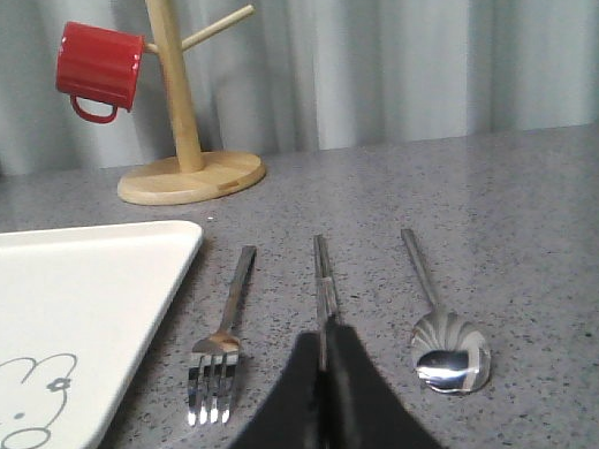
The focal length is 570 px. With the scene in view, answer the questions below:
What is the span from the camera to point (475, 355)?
0.872ft

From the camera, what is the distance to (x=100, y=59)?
19.72 inches

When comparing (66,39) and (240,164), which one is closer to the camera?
(66,39)

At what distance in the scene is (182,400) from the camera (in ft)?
0.891

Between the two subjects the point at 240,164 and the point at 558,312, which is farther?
the point at 240,164

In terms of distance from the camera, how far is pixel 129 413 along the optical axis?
10.49 inches

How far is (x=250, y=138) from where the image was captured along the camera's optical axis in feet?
2.198

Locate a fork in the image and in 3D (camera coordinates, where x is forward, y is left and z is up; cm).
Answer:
(225, 334), at (29.0, 3.8, -5.6)

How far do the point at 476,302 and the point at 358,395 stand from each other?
25.4 centimetres

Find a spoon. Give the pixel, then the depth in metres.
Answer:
(442,339), 0.277 metres

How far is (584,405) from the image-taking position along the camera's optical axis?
0.782 ft

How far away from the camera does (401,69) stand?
637 millimetres

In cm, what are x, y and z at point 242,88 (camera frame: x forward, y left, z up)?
(64.6, 6.5, 15.5)

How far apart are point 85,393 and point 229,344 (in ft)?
0.240

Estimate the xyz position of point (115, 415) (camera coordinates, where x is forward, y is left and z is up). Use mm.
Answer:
(267, 84, -87)

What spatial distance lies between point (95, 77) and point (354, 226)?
0.265m

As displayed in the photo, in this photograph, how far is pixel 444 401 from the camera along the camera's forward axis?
0.822 ft

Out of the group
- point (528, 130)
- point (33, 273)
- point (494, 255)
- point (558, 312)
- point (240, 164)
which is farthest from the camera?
point (528, 130)

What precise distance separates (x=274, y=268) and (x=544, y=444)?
20.8cm
